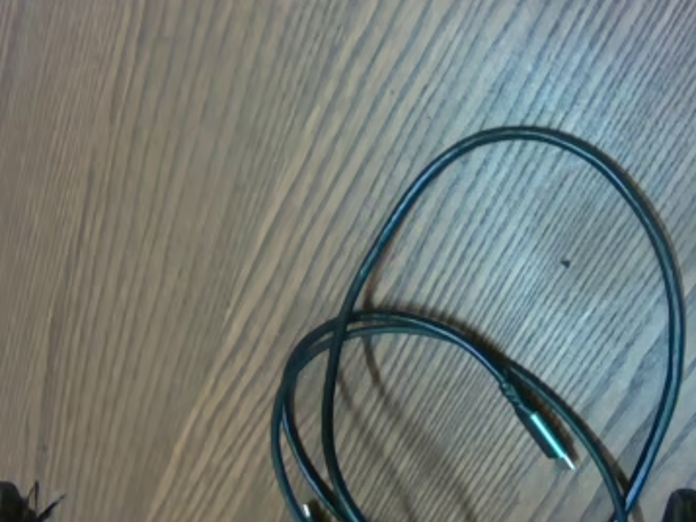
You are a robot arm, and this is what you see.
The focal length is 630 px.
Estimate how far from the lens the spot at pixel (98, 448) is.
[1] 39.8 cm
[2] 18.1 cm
1

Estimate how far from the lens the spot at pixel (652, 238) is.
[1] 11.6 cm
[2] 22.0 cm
2

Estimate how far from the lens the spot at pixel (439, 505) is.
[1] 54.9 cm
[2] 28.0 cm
2

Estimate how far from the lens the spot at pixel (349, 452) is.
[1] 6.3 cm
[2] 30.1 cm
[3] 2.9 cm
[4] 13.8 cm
2

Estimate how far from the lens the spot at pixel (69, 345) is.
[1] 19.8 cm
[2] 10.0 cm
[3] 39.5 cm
3

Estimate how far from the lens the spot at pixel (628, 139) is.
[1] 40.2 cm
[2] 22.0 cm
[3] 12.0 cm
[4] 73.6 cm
2

